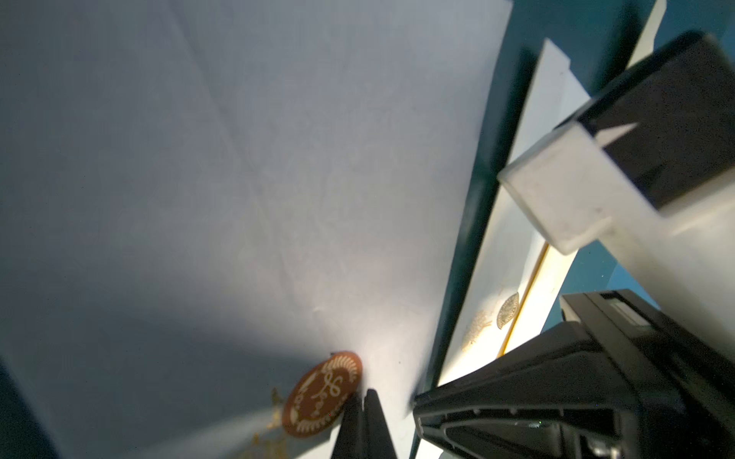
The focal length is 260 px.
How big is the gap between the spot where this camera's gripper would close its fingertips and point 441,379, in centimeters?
6.1

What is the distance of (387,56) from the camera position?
0.188 feet

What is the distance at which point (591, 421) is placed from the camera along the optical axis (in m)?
0.085

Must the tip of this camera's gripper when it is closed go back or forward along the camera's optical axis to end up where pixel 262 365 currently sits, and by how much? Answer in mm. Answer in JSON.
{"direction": "back", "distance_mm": 31}

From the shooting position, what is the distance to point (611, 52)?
0.414 ft

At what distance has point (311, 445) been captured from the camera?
0.288 feet

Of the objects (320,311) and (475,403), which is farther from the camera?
(475,403)

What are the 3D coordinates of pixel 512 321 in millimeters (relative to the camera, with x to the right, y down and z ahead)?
(102, 48, 176)

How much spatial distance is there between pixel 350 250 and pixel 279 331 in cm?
2.6

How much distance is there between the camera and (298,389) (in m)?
0.075

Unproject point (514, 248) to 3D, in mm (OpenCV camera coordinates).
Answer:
(80, 1, 135)

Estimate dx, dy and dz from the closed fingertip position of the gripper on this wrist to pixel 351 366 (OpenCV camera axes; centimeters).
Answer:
(-0.4, -1.3, -0.8)

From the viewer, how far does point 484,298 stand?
0.134m

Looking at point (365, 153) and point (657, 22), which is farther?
point (657, 22)

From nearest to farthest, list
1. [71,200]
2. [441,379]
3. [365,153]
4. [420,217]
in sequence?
1. [71,200]
2. [365,153]
3. [420,217]
4. [441,379]

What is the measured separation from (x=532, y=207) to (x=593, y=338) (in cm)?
6.1

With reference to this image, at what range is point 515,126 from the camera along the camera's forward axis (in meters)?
0.098

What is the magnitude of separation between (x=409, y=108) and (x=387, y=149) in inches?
0.44

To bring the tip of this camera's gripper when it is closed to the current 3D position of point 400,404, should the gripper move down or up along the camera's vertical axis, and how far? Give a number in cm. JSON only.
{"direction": "down", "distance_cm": 1.8}

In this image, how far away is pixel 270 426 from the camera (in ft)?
0.239

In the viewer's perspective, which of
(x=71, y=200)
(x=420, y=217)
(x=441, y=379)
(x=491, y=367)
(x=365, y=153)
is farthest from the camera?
(x=441, y=379)

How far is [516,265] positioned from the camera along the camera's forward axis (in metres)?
0.146

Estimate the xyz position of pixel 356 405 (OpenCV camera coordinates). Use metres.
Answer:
(-0.002, 0.048, 0.084)

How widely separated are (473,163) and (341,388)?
86 millimetres

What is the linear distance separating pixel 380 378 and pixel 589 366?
7.3 cm

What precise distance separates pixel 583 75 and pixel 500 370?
0.423ft
